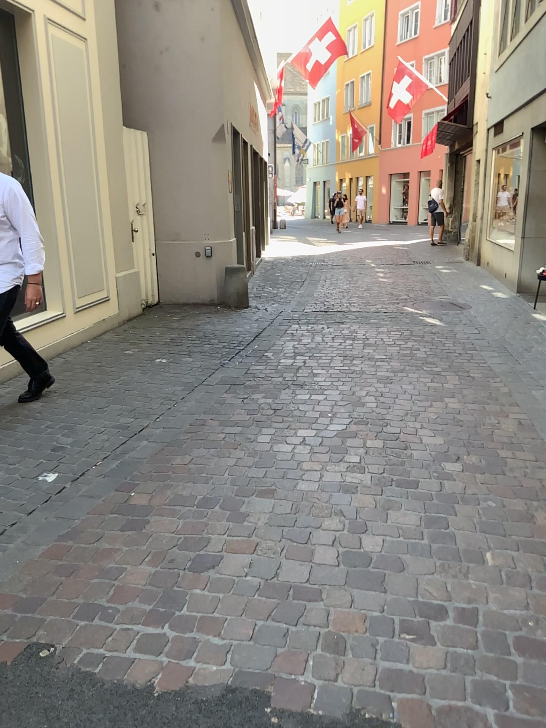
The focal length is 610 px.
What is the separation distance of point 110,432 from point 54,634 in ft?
5.99

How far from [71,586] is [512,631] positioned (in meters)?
1.50

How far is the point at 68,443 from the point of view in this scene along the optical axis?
351 centimetres

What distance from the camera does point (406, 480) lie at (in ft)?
9.68

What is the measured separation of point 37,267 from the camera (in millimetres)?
3654

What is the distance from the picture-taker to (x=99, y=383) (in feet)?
15.0

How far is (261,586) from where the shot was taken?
2150 millimetres

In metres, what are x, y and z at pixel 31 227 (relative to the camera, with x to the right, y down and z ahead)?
(-1.45, -0.80, 3.62)

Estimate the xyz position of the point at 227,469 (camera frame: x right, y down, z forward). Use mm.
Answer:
(-239, 551, 3115)

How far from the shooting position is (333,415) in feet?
12.7

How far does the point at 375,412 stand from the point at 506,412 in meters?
0.84

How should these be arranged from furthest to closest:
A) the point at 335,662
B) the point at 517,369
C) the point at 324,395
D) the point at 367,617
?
the point at 517,369 → the point at 324,395 → the point at 367,617 → the point at 335,662

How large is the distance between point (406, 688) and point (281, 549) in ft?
2.59

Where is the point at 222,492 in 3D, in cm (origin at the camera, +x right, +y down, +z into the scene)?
(-25, 61, 287)

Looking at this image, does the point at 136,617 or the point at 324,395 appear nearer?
the point at 136,617

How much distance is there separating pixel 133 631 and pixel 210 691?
1.21 feet

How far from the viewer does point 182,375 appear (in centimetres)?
481

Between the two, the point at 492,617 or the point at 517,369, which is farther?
the point at 517,369

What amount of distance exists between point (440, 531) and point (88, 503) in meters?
1.57

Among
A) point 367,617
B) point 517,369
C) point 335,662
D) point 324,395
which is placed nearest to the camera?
point 335,662

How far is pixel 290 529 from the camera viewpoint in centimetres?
253

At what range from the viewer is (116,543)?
8.02 ft
